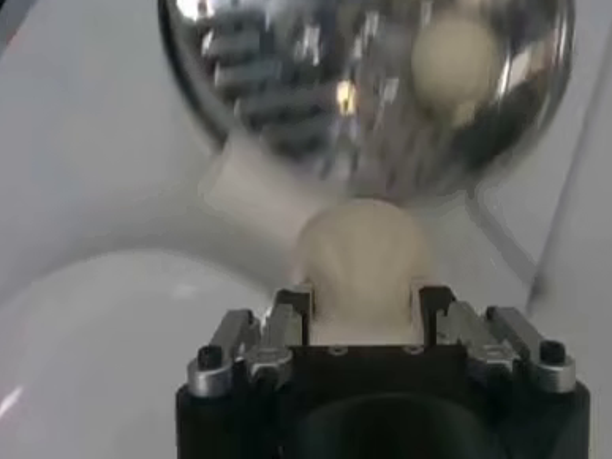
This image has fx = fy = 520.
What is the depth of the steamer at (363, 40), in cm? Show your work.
Real size ~ 29.5 cm
Edges: (166, 40), (571, 40)
Size in the image = 571 - 166 = 405 px
Depth = focal length * real size / size in the image = 520 * 29.5 / 405 = 37.9 cm
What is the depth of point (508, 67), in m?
0.411
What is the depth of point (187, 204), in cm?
49.2
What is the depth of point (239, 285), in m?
0.474
